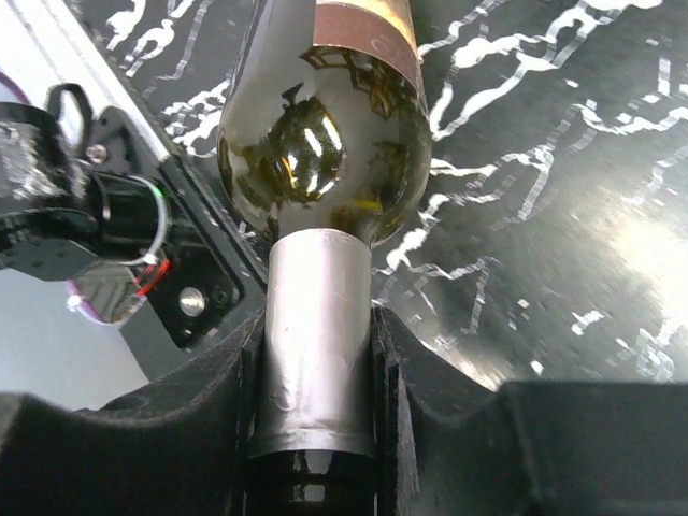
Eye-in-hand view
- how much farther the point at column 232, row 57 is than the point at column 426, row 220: 58 mm.
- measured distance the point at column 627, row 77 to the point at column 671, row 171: 53 mm.
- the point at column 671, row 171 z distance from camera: 226 mm.
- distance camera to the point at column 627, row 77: 235 mm.
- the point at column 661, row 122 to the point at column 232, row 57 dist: 269 mm.
